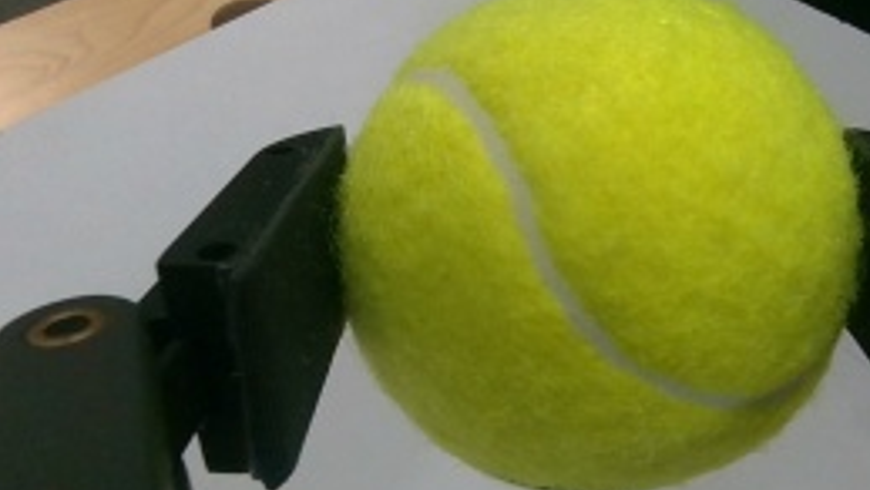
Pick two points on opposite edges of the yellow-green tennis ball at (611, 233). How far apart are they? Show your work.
Physical span ~ 6.7 cm
Opposite edges: (340, 233), (858, 233)
Span in the image = 858 - 340 = 518 px
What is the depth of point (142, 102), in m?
0.335
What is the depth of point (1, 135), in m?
0.311
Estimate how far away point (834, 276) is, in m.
0.089
